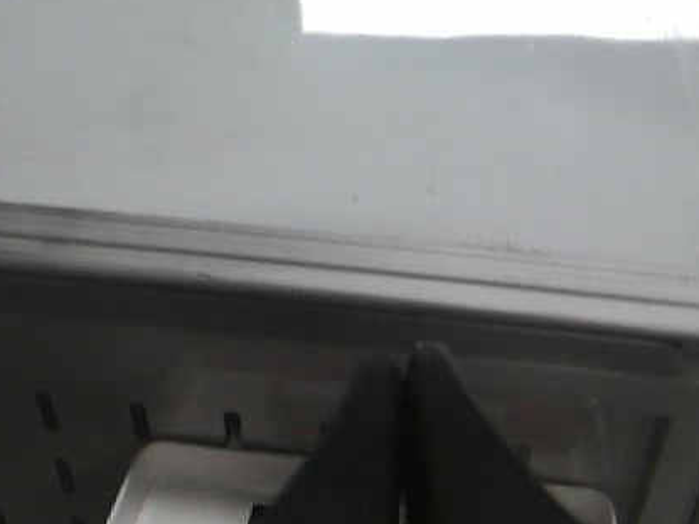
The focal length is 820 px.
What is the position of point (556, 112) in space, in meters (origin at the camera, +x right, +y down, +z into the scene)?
(0.063, -0.045, 0.243)

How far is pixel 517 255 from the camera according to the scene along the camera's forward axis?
0.234 meters

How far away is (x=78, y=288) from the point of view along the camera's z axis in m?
0.253

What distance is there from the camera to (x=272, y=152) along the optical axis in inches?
9.79

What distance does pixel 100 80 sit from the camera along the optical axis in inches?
10.18

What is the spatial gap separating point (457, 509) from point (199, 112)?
19.8 centimetres

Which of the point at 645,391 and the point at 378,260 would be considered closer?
the point at 378,260

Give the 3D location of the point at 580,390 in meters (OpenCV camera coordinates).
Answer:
(0.082, 0.045, 0.293)

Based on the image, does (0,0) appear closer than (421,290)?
No

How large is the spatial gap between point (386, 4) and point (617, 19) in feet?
0.238

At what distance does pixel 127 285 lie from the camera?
0.808 ft

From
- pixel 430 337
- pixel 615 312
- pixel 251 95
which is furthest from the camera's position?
pixel 430 337

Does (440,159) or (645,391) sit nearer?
(440,159)

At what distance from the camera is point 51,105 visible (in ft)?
0.846

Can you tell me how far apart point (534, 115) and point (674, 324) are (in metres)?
0.072

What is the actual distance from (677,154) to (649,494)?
0.497 ft

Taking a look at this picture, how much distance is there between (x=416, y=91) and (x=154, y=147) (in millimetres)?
81

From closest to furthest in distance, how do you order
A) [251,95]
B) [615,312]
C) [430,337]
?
[615,312], [251,95], [430,337]

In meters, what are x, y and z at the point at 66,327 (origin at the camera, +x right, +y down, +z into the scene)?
(-0.104, 0.024, 0.318)

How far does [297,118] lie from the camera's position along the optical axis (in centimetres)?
25.0

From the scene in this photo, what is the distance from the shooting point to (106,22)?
262 mm

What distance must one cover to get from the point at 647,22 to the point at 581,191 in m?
0.059

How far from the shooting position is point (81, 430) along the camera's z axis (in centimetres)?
37.4
